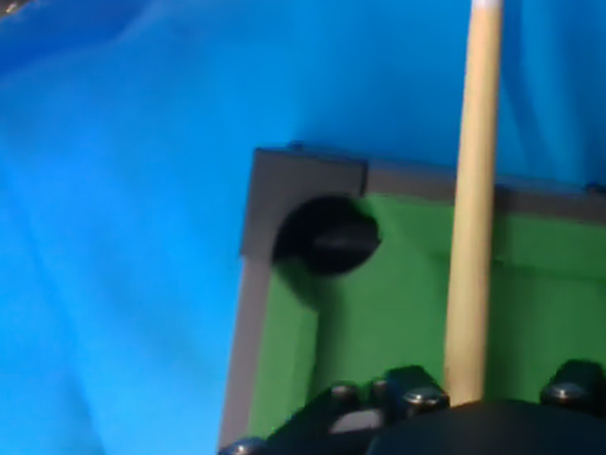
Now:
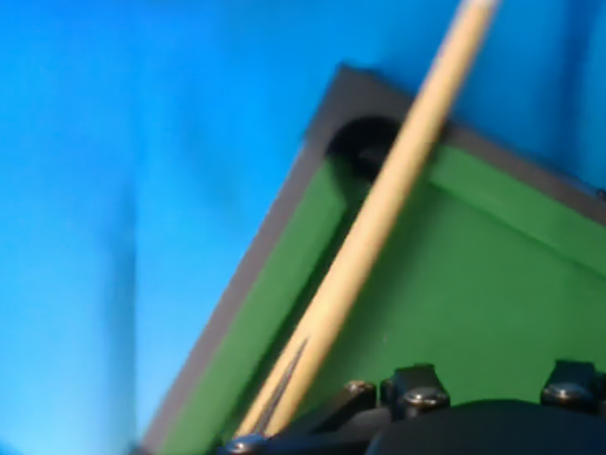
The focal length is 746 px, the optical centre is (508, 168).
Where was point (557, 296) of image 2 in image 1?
[588, 318]
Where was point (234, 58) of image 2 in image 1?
[135, 191]
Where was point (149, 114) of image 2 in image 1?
[63, 288]
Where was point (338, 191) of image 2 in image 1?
[304, 296]
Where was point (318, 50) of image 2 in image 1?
[227, 147]
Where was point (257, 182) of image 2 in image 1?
[212, 317]
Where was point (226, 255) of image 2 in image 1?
[207, 409]
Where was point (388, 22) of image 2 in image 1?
[293, 89]
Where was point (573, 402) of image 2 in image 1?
on the gripper
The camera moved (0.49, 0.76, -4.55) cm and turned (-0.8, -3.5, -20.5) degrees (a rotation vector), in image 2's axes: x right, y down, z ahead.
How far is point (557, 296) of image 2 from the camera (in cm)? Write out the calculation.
Same point in image 1: (588, 318)
Lens distortion: small
Without the rotation = (588, 318) rotated by (0.8, 3.5, 20.5) degrees = (577, 335)
Disparity in y = 335 - 296 = 39 px
Pixels from centre = 335 - 168 = 167 px
Depth = (focal length × move down - pixels from centre × move ahead) / disparity = (746 × 0.76 - 167 × (-4.55)) / 39 = (566.96 - (-759.85)) / 39 = 1326.81 / 39 = 34.0 cm
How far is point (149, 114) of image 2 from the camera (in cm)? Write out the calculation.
Same point in image 1: (63, 288)
Lens distortion: small
Without the rotation = (63, 288) rotated by (0.8, 3.5, 20.5) degrees = (111, 124)
Disparity in x = 111 - 149 = -38 px
Pixels from centre = 111 - 508 = -397 px
Depth = (focal length × move right - pixels from centre × move ahead) / disparity = (746 × 0.49 - (-397) × (-4.55)) / (-38) = (365.54 - 1806.35) / (-38) = -1440.81 / (-38) = 37.9 cm
